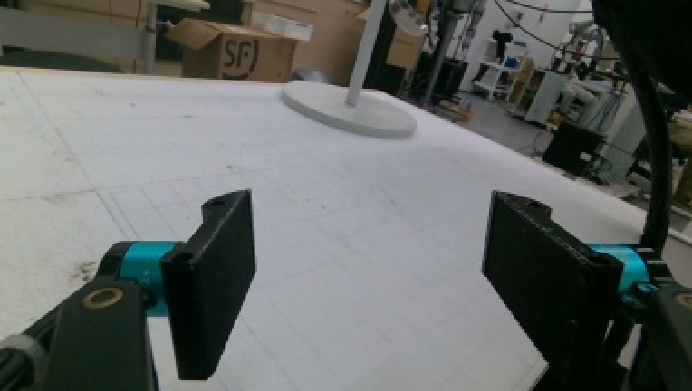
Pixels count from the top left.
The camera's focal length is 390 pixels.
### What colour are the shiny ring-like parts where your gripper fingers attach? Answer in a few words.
Bright teal blue

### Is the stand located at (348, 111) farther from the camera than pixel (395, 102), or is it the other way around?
pixel (395, 102)

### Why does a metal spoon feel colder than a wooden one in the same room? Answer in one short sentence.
Metal conducts heat away from your hand faster than wood does.

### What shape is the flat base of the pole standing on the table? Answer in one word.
Round

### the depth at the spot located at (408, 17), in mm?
534

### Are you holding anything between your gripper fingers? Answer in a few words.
No, nothing.

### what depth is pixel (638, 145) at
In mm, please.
3115

